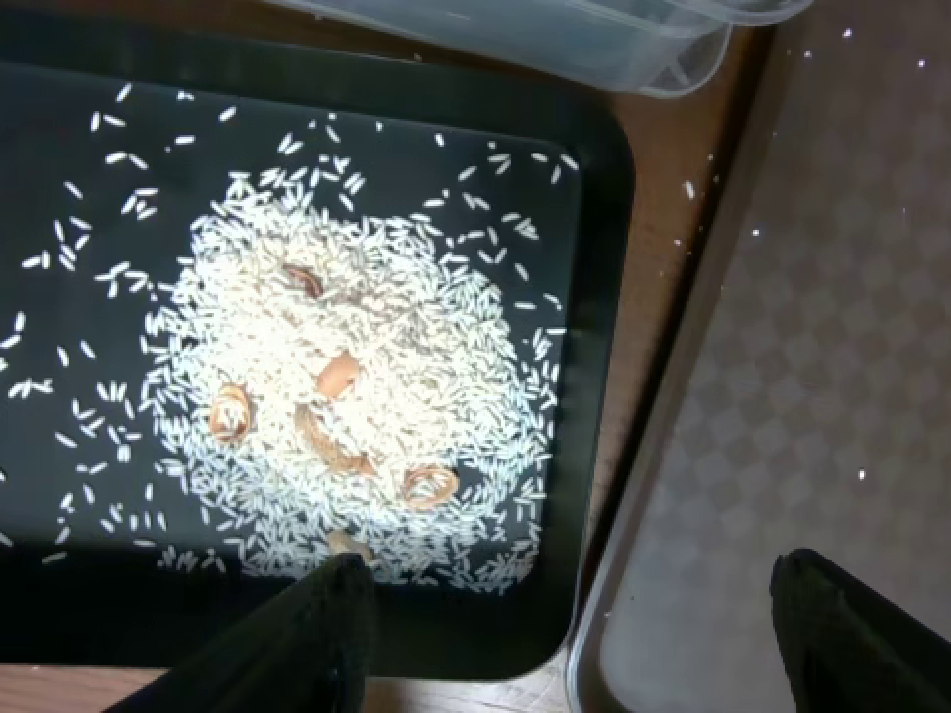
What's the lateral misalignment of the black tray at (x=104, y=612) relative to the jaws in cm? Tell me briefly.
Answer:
Probably 16.0 cm to the left.
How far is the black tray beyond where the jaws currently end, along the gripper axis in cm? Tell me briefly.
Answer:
Around 8.8 cm to go.
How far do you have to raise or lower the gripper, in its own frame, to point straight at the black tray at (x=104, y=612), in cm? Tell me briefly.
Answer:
The gripper should go 10.4 cm down.
